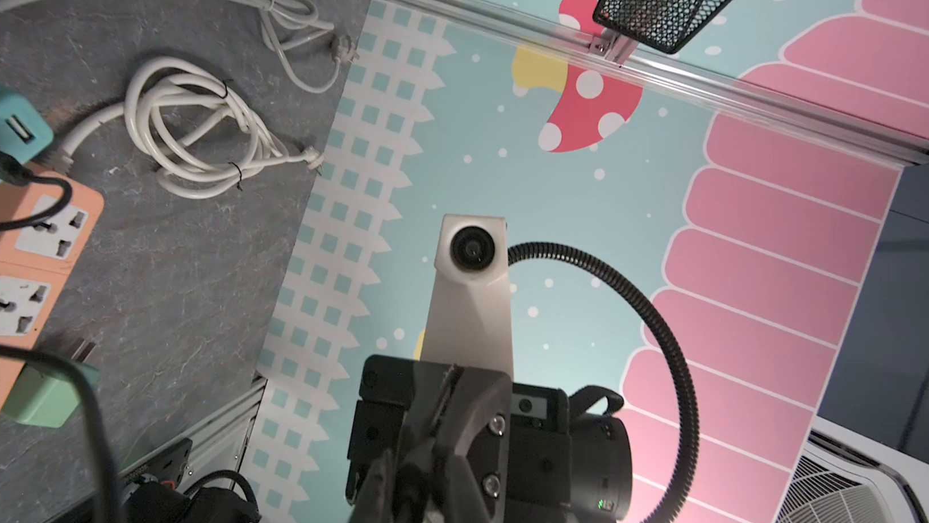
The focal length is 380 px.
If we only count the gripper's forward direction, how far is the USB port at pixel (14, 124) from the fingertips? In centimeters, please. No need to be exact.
11 centimeters

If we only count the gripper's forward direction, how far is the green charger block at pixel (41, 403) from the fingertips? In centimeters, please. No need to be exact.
14 centimeters

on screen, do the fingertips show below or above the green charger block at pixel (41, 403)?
Below

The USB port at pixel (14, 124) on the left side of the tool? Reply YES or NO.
YES

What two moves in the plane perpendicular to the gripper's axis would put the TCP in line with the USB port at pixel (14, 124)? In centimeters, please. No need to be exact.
Left: 18 centimeters and up: 6 centimeters

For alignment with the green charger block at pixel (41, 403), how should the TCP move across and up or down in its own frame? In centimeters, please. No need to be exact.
Left: 27 centimeters and down: 12 centimeters

